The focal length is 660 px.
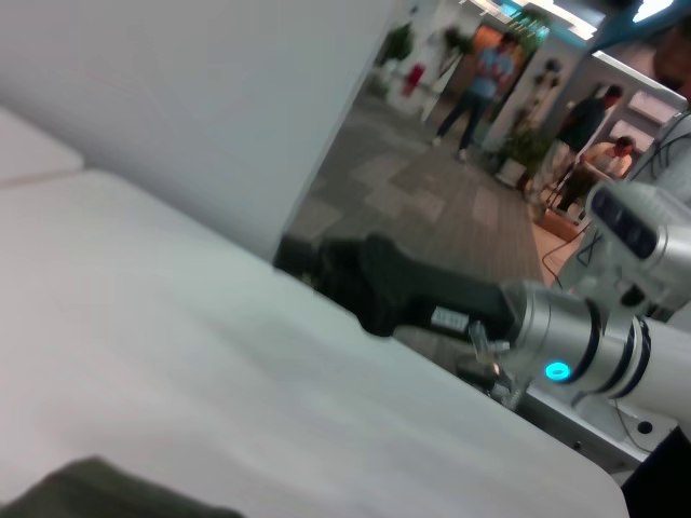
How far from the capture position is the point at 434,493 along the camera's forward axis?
45.2cm

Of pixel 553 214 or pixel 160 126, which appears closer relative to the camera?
pixel 160 126

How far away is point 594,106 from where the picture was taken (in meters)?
5.769

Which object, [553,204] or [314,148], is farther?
[553,204]

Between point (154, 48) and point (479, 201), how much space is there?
482.2 cm

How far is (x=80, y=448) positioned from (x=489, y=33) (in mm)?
6660

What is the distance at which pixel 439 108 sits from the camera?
667.3 cm

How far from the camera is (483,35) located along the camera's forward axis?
21.002 ft

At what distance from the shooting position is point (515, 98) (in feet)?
21.429

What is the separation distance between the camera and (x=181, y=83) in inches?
25.79

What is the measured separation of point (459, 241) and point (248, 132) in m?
3.299

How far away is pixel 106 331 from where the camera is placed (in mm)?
436

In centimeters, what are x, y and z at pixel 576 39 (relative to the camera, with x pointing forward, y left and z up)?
(623.8, -222.7, 211.3)

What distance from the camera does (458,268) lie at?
337.1 cm

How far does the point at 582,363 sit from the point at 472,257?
3.386 m

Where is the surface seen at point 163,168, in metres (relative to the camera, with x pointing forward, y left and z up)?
(0.686, 0.182, 0.099)

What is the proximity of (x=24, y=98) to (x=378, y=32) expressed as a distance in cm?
37.8

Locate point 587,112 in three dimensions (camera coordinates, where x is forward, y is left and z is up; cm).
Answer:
(581.1, -218.2, 132.6)

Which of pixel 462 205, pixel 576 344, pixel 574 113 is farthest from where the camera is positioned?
pixel 574 113

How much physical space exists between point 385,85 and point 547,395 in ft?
16.872

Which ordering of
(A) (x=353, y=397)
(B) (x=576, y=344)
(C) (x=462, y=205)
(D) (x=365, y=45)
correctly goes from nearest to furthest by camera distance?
(B) (x=576, y=344)
(A) (x=353, y=397)
(D) (x=365, y=45)
(C) (x=462, y=205)

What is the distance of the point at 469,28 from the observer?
6.427 m

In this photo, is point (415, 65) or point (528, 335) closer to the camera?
point (528, 335)
